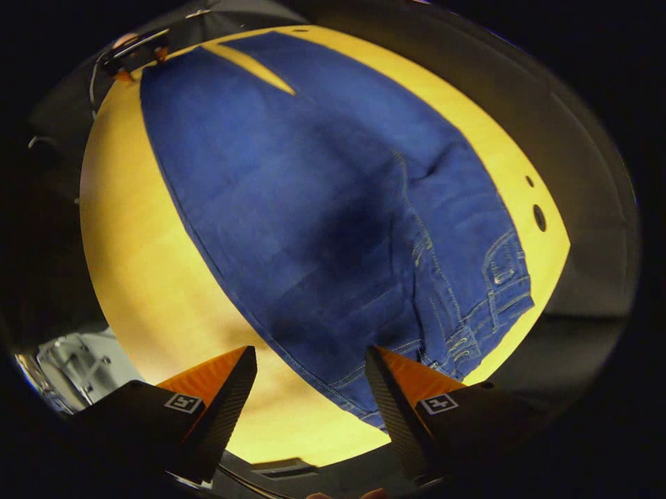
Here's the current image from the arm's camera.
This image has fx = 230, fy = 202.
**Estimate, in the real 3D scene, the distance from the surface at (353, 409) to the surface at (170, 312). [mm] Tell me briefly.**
Roughly 215 millimetres in a straight line.

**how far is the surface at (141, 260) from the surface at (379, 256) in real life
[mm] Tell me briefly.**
Somewhere around 225 millimetres.

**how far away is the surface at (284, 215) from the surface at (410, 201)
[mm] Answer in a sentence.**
It comes to 116 millimetres.

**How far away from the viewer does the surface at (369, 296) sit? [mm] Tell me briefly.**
About 183 millimetres from the camera.

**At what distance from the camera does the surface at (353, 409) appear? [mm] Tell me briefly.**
Roughly 173 millimetres from the viewpoint.

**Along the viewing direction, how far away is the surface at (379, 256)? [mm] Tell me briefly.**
Close to 189 millimetres.

